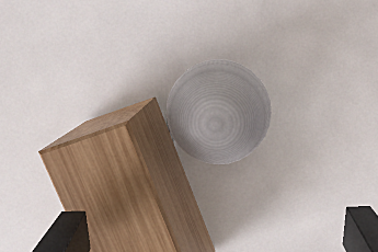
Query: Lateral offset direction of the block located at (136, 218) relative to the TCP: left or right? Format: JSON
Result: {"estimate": "left"}
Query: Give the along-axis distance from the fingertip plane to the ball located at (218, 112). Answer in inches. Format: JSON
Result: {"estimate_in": 0.5}
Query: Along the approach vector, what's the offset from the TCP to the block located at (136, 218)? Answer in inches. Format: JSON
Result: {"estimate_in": 0.2}
